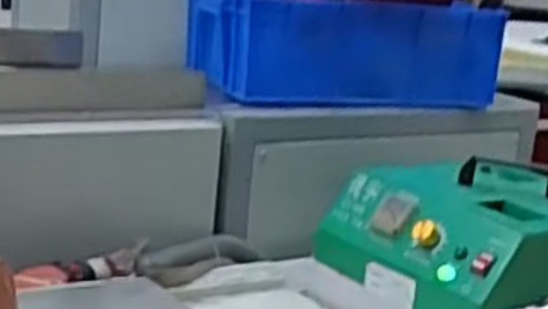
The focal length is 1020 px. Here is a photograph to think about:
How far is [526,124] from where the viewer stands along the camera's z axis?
6.145 feet

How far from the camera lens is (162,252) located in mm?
1255

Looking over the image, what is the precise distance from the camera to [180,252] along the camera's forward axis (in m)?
1.28

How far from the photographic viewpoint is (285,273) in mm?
1401

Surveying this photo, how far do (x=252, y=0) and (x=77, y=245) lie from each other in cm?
50.0

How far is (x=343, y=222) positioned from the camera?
4.335 feet

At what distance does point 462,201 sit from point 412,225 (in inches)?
4.42

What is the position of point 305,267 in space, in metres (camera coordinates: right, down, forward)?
(0.044, 0.159, 1.426)

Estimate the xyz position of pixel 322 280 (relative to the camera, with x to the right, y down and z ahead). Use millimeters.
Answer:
(65, 168, 1361)

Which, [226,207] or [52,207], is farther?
[226,207]

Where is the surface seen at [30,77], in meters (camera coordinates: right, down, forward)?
(-0.317, -0.099, 1.349)

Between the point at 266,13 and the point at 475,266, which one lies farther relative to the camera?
the point at 266,13

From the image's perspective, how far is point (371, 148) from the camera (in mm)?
1588

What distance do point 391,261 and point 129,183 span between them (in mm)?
336

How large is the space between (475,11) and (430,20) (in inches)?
3.33

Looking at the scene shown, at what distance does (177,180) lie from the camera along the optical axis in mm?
1317

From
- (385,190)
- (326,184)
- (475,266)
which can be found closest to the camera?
(475,266)

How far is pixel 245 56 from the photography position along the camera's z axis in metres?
1.63

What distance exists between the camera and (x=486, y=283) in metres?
1.17

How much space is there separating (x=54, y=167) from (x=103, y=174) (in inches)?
2.41

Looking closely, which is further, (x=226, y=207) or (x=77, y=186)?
(x=226, y=207)

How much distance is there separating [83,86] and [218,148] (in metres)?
0.20

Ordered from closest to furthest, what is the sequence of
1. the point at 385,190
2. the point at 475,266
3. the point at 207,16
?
the point at 475,266, the point at 385,190, the point at 207,16
